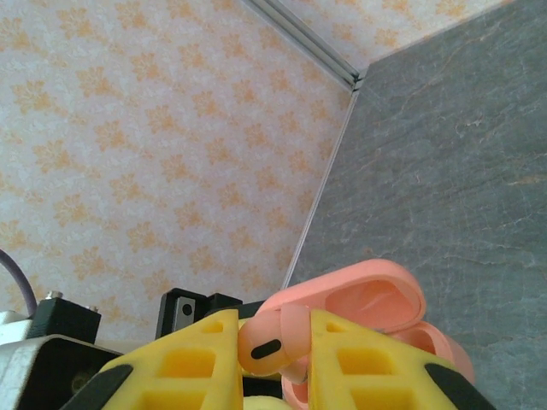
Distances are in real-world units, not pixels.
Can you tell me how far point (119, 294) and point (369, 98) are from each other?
62.8 cm

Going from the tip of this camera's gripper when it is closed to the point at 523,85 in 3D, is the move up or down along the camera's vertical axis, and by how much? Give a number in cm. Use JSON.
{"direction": "up", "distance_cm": 19.0}

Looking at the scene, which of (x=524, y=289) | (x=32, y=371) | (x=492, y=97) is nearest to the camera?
(x=32, y=371)

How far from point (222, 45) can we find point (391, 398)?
732 mm

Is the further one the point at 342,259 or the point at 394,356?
the point at 342,259

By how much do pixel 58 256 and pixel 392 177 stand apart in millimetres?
571

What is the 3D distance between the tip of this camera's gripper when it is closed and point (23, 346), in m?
0.077

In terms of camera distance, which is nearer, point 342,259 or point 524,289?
point 524,289

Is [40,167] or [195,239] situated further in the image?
[195,239]

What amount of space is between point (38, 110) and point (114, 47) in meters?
0.166

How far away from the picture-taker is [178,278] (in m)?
0.647

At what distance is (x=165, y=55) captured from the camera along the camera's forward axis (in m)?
0.626

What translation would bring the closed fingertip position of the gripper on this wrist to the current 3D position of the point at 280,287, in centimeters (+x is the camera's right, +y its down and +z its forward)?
(0.8, 16.0, 67.3)

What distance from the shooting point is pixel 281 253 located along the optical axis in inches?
30.15

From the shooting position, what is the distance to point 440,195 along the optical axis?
47.3cm

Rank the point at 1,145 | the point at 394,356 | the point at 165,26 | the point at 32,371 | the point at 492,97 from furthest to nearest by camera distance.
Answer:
the point at 165,26 > the point at 1,145 > the point at 492,97 > the point at 32,371 > the point at 394,356

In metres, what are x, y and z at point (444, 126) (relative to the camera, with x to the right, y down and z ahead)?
(0.262, -0.118, 0.518)

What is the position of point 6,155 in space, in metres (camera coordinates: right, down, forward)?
(-0.417, -0.071, 0.510)

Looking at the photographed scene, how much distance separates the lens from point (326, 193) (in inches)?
27.37

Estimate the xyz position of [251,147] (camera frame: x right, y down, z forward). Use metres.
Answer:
(-0.055, -0.119, 0.723)

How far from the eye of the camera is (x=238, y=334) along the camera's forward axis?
7.6 centimetres

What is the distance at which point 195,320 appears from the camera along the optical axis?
183 mm

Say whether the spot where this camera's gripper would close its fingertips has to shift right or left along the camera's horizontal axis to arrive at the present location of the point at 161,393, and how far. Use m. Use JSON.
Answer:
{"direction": "left", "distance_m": 0.020}

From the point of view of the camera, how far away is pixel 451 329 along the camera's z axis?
1.264ft

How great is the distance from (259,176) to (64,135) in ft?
1.208

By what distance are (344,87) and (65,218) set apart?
683 mm

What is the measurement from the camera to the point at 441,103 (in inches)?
21.35
